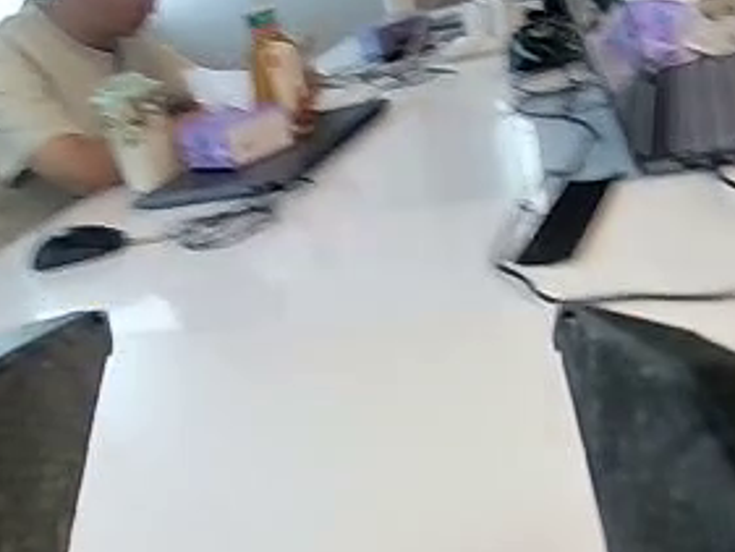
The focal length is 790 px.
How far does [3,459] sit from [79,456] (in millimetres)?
19

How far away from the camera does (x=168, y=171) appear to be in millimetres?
968

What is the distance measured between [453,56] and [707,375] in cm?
116.2

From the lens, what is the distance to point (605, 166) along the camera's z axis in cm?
63.1

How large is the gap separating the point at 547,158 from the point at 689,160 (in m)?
0.132

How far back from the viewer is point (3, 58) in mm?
1187

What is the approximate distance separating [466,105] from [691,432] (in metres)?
0.872

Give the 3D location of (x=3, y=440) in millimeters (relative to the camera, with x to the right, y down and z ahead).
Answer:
(-34, 16, 74)

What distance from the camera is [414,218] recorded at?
0.643 meters

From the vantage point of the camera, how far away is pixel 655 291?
1.466 feet

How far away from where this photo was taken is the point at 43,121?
45.31 inches

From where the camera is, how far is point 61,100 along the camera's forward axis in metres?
1.224

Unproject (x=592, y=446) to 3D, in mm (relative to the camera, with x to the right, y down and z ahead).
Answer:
(27, 20, 94)

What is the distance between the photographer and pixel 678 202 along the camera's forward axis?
1.770 feet

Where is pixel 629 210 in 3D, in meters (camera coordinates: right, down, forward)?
(0.181, -0.045, 0.551)

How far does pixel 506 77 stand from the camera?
976mm

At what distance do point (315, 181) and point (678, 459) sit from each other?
749 millimetres
